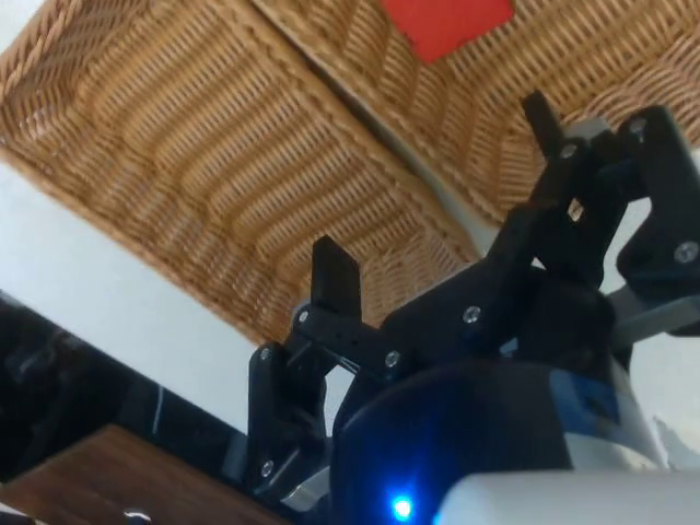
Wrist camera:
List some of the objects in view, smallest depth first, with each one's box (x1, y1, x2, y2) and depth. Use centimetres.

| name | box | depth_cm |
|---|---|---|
| brown wicker basket | [253, 0, 700, 221] | 37.9 |
| brown wicker basket | [0, 0, 474, 340] | 44.3 |
| brown wooden board | [0, 425, 288, 525] | 92.1 |

